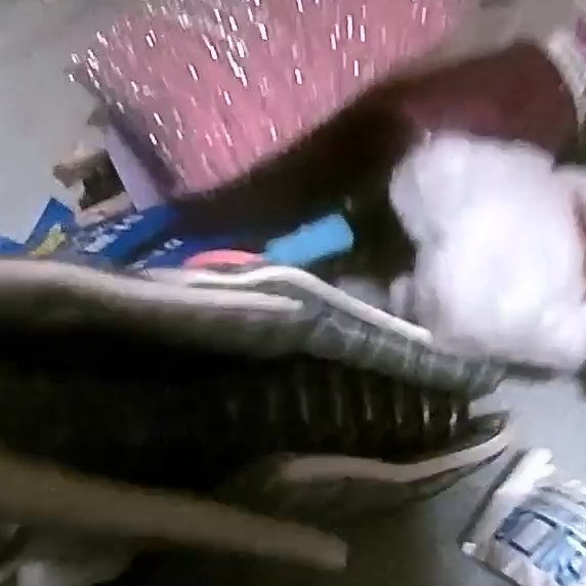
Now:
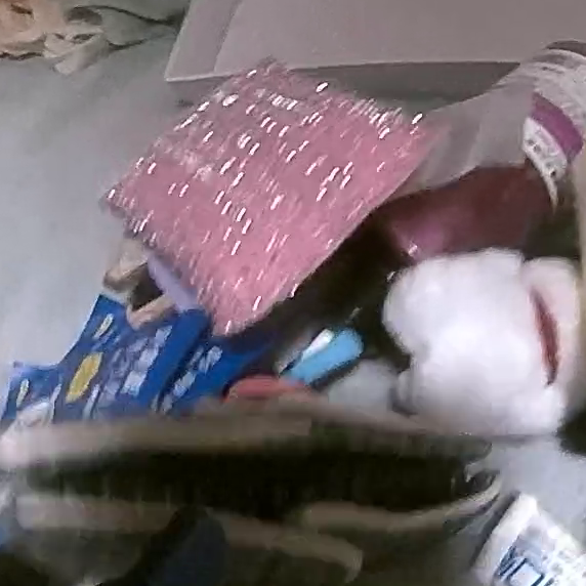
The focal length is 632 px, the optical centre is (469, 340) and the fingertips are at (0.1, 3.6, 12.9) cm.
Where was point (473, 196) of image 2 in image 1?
[498, 95]
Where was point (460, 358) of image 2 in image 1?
[484, 251]
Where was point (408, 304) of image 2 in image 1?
[421, 182]
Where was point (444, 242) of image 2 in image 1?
[465, 129]
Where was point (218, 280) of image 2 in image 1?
[196, 130]
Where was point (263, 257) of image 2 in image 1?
[253, 106]
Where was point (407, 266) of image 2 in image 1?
[421, 145]
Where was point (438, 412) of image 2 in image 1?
[454, 315]
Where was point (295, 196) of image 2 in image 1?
[300, 42]
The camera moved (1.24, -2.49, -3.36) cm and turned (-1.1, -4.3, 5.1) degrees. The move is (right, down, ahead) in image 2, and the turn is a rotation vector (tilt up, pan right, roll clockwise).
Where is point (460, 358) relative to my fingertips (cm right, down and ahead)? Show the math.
In image 1: (484, 251)
Lens distortion: small
With the camera's turn undone = (484, 251) rotated by (1.1, 4.3, -5.1) degrees = (523, 235)
Shift in y = 235 - 358 = -123 px
Pixels from centre = 235 - 340 = -105 px
Depth = (focal length · move down - pixels from centre · move ahead) / shift = (632 · (-2.49) - (-105) · (-3.36)) / (-123) = (-1573.68 - 352.8) / (-123) = -1926.48 / (-123) = 15.7 cm
Right of the camera = (x - centre x) · depth / focal length = (460 - 469) · 15.7 / 632 = -0.2 cm
Down from the camera = (y - centre y) · depth / focal length = (358 - 340) · 15.7 / 632 = 0.4 cm
Offset = (right, down, depth) - fingertips = (-0.2, 0.4, 15.7) - (0.1, 3.6, 12.9) = (-0.3, -3.2, 2.8) cm
Between the fingers? no
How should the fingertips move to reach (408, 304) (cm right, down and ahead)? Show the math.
In image 1: (421, 182)
Lens distortion: small
With the camera's turn undone = (421, 182) rotated by (1.1, 4.3, -5.1) degrees = (454, 172)
Shift in y = 172 - 304 = -132 px
Pixels from centre = 172 - 340 = -168 px
Depth = (focal length · move down - pixels from centre · move ahead) / shift = (632 · (-2.49) - (-168) · (-3.36)) / (-132) = (-1573.68 - 564.48) / (-132) = -2138.16 / (-132) = 16.2 cm
Right of the camera = (x - centre x) · depth / focal length = (408 - 469) · 16.2 / 632 = -1.6 cm
Down from the camera = (y - centre y) · depth / focal length = (304 - 340) · 16.2 / 632 = -0.9 cm
Offset = (right, down, depth) - fingertips = (-1.6, -0.9, 16.2) - (0.1, 3.6, 12.9) = (-1.7, -4.5, 3.3) cm
Between the fingers? no
